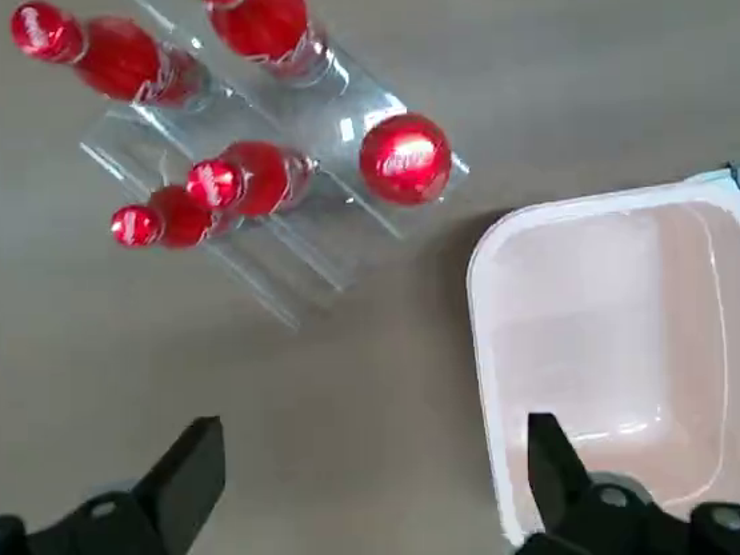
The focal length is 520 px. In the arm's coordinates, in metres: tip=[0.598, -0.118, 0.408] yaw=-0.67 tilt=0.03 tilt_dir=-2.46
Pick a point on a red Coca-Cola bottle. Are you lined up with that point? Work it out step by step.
Red Coca-Cola bottle: pixel (111, 54)
Spot straight below the gripper: (404, 233)
Gap right in the picture ≈ -0.169 m
Gap up in the picture ≈ 0.141 m
Picture right, in the arm's axes = (cos(yaw), sin(yaw)) = (cos(-0.67), sin(-0.67)) = (0.784, -0.621)
Picture up, in the arm's axes = (-sin(yaw), cos(yaw)) = (0.621, 0.784)
Move = gap right · picture right + gap up · picture up = -0.169 · (0.784, -0.621) + 0.141 · (0.621, 0.784) = (-0.045, 0.215) m
Goal = tip + move = (0.598, -0.118) + (-0.045, 0.215) = (0.553, 0.097) m
Length of the move = √((-0.045)² + 0.215²) = 0.220 m
Lined up (within 0.02 m)? 0.220 ≥ 0.02, so no
